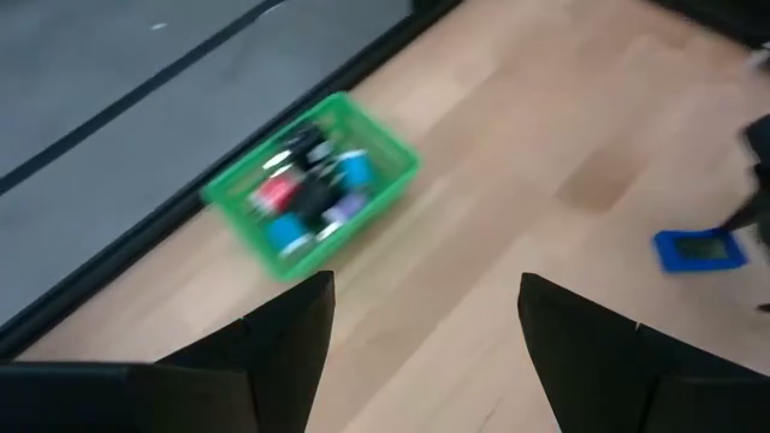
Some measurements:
the green tray at (354, 131) relative to gripper: 4 cm left; 1 cm up; 28 cm forward
